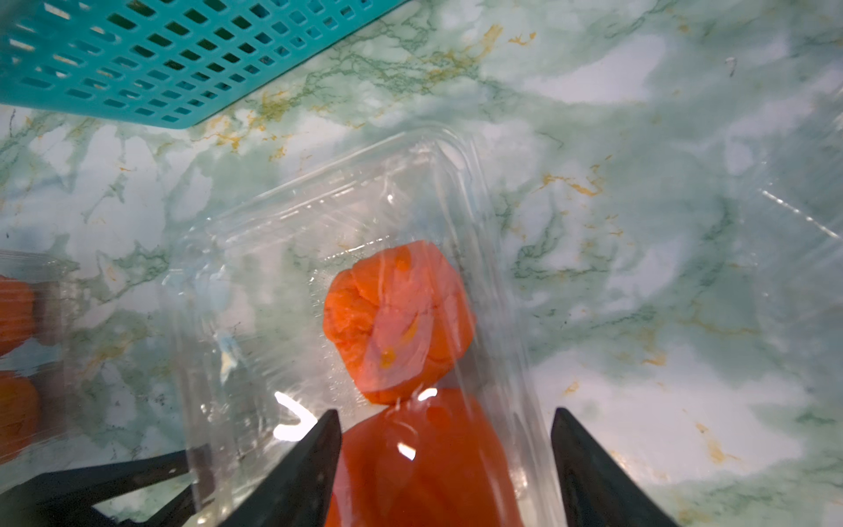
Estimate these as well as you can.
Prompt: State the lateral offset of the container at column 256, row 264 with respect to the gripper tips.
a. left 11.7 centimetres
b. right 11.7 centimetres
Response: a

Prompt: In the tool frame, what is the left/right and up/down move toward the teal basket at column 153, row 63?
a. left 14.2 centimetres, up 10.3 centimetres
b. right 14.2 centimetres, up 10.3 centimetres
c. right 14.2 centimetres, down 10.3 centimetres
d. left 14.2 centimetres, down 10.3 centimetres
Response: a

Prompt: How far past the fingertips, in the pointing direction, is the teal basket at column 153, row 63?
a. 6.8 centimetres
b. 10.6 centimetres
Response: b

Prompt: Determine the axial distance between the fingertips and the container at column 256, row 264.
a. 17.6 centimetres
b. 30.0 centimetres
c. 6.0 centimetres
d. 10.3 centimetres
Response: d

